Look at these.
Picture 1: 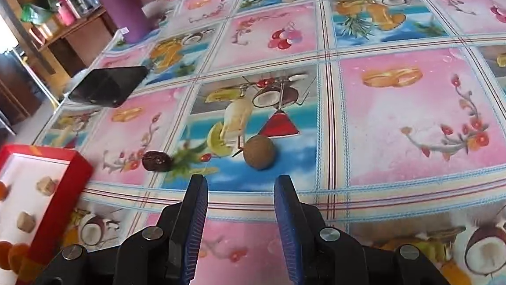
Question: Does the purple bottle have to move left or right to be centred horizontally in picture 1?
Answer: right

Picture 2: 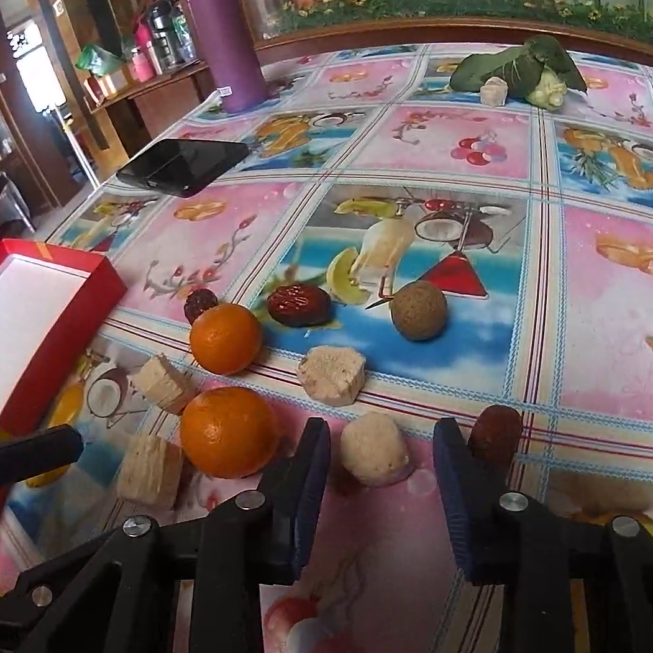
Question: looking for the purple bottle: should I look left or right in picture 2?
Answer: left

